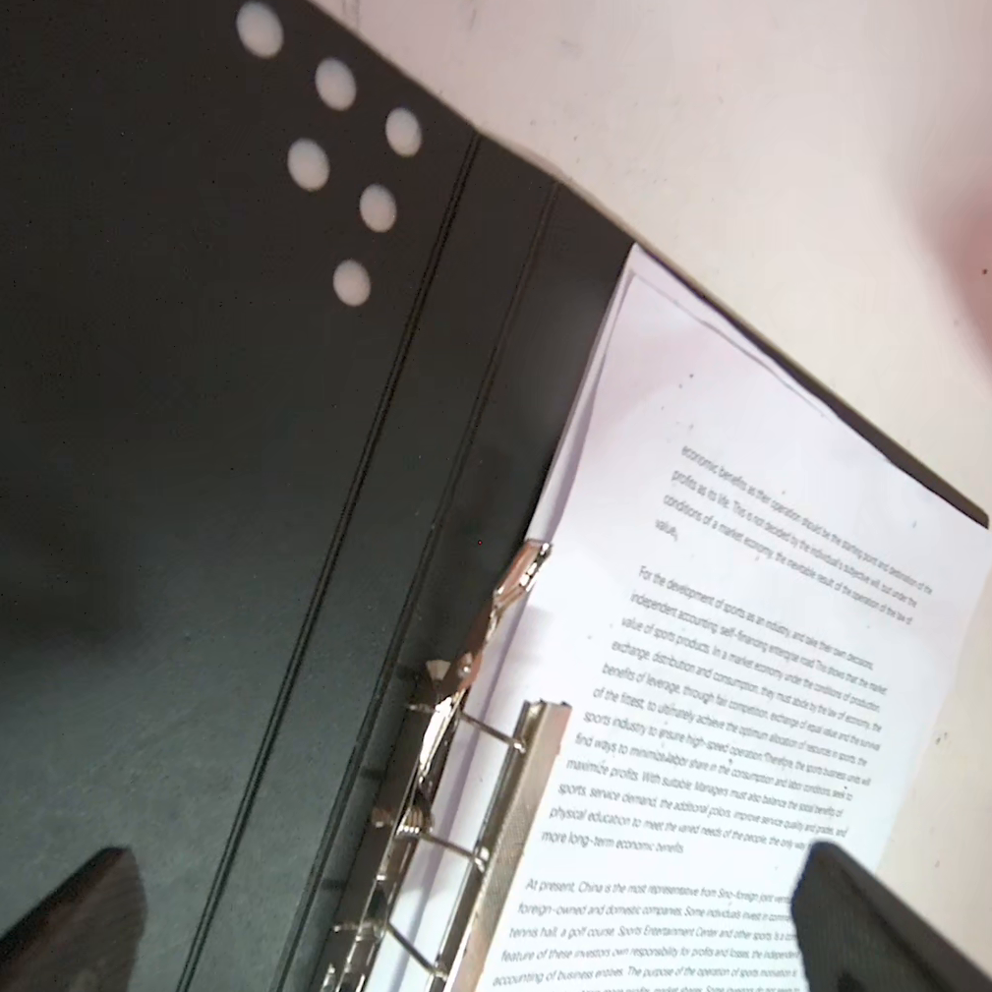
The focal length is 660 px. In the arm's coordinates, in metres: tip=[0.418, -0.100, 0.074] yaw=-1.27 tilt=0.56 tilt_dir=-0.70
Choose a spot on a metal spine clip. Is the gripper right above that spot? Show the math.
Metal spine clip: pixel (401, 827)
Going straight down, the gripper lands at: (323, 722)
Error right in the picture ≈ 0.014 m
Error up in the picture ≈ -0.024 m
Picture right, in the arm's axes = (cos(yaw), sin(yaw)) = (cos(-1.27), sin(-1.27)) = (0.296, -0.955)
Picture up, in the arm's axes = (-sin(yaw), cos(yaw)) = (0.955, 0.296)
Move = error right · picture right + error up · picture up = 0.014 · (0.296, -0.955) + (-0.024) · (0.955, 0.296) = (-0.019, -0.020) m
New position = tip + move = (0.418, -0.100) + (-0.019, -0.020) = (0.399, -0.120) m
Distance to move = √((-0.019)² + (-0.020)²) = 0.028 m
Lined up (within 0.02 m)? 0.028 ≥ 0.02, so no
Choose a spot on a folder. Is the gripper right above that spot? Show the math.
Folder: pixel (33, 441)
Going straight down, the gripper lands at: (323, 722)
Error right in the picture ≈ -0.048 m
Error up in the picture ≈ 0.058 m
Picture right, in the arm's axes = (cos(yaw), sin(yaw)) = (cos(-1.27), sin(-1.27)) = (0.296, -0.955)
Picture up, in the arm's axes = (-sin(yaw), cos(yaw)) = (0.955, 0.296)
Move = error right · picture right + error up · picture up = -0.048 · (0.296, -0.955) + 0.058 · (0.955, 0.296) = (0.041, 0.063) m
New position = tip + move = (0.418, -0.100) + (0.041, 0.063) = (0.459, -0.037) m
Distance to move = √(0.041² + 0.063²) = 0.075 m
Lined up (within 0.02 m)? 0.075 ≥ 0.02, so no
